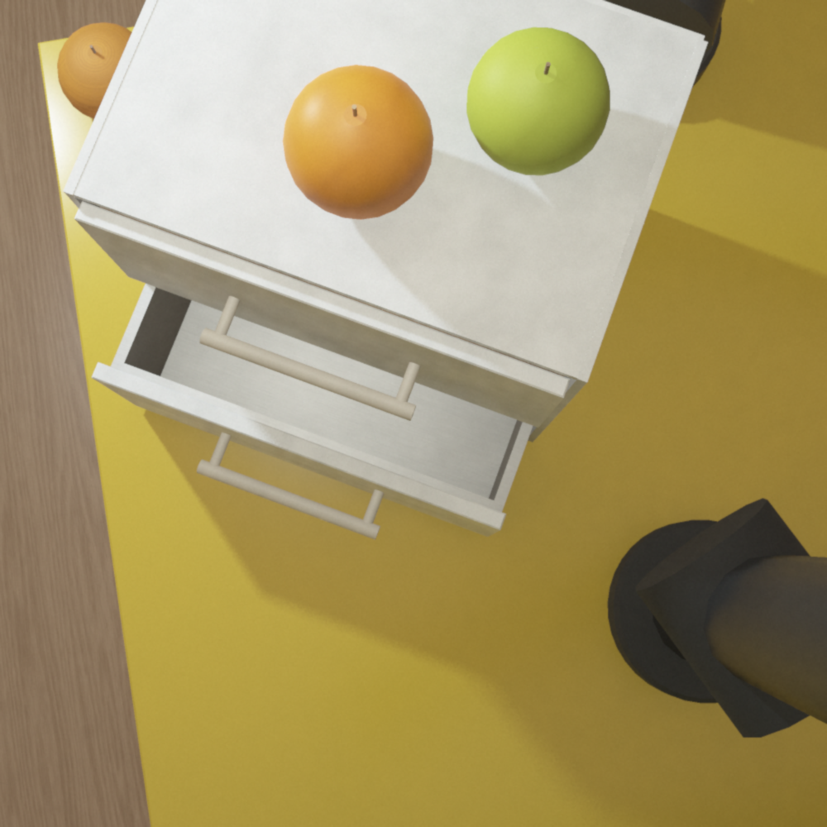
From the camera, how far is the surface at [532, 160]? Answer in a sentence.
The surface at [532, 160] lies at roughly 0.611 m from the camera.
Is it more than 2 m from the camera to the surface at [78, 385]?
Nope
Compared with the surface at [485, 625], is the surface at [69, 670] farther from the camera?
Yep
need distance the surface at [410, 222] to the surface at [409, 352]
Answer in a sentence.
Between the surface at [410, 222] and the surface at [409, 352], the distance is 0.081 m.
Would you say the surface at [410, 222] or the surface at [109, 61] is farther from the camera? Answer in a sentence.
Between the surface at [410, 222] and the surface at [109, 61], the object deeper in the scene is the surface at [109, 61].
Is the surface at [409, 352] less than 1 m from the camera?
Yep
What is the direct line distance between the surface at [69, 670] and the surface at [485, 625]? Answer in a sentence.
Measured in 3D, the distance from the surface at [69, 670] to the surface at [485, 625] is 0.840 m.
